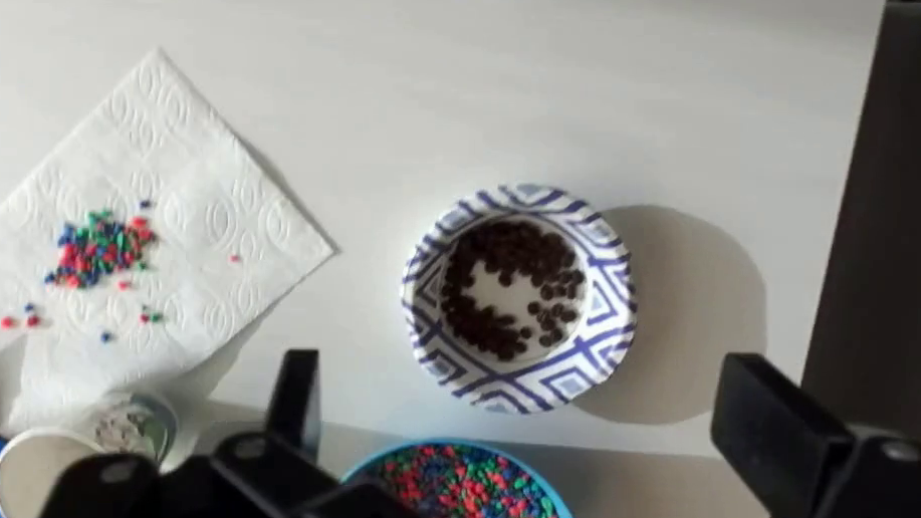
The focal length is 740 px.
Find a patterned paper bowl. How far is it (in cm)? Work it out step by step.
Location: (528, 383)
Opposite edges: (502, 185), (534, 412)
Size in the image = √((534 − 502)² + (412 − 185)²) = 229 px
Physical size ≈ 14.7 cm
Distance = focal length × physical size / size in the image = 740 × 14.7 / 229 = 47.5 cm
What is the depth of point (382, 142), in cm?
48.6
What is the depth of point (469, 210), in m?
0.452
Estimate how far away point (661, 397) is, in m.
0.504
